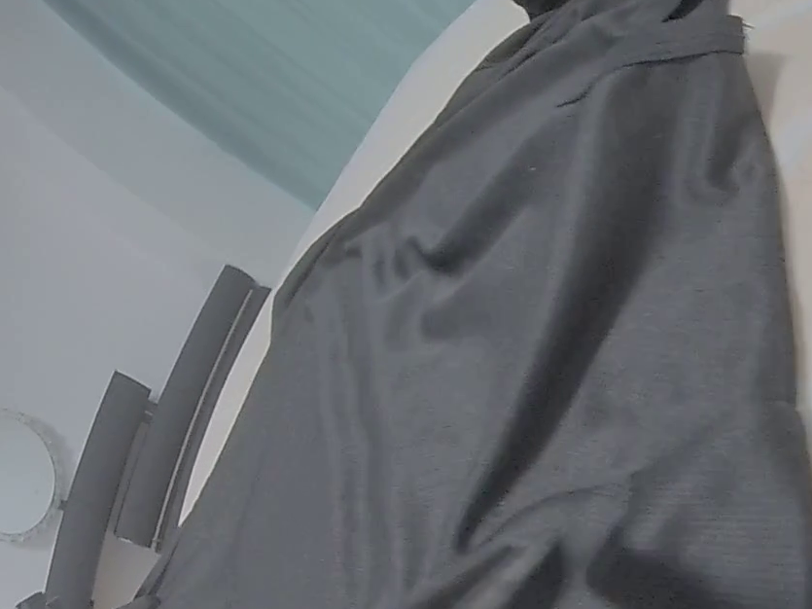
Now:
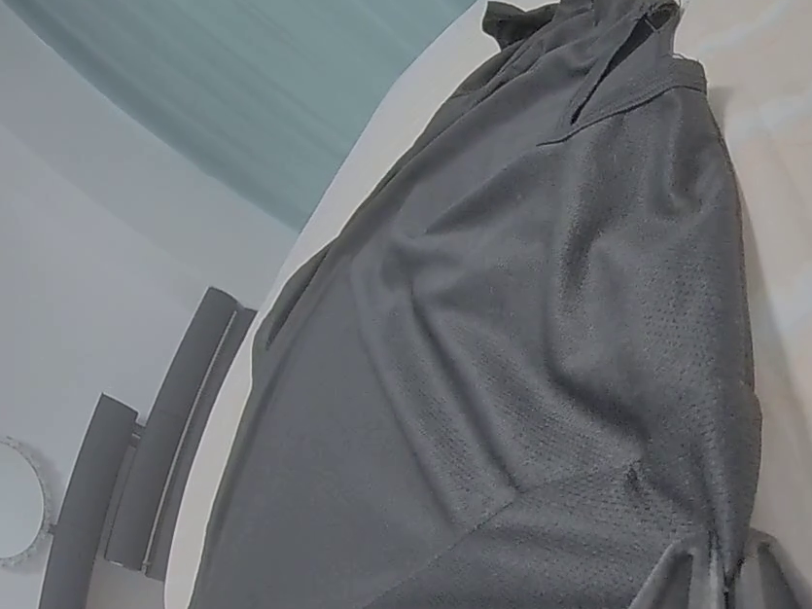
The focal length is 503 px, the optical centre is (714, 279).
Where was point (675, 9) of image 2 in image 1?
out of view
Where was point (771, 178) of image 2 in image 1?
out of view
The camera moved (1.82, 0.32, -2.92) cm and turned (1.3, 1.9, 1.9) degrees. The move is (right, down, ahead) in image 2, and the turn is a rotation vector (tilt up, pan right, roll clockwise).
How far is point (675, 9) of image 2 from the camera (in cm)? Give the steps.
Match in image 1: out of view, so can't triangulate
Depth by eye ~ 26.7 cm
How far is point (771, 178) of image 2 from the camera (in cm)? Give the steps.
Match in image 1: out of view, so can't triangulate
Depth by eye ~ 15.5 cm
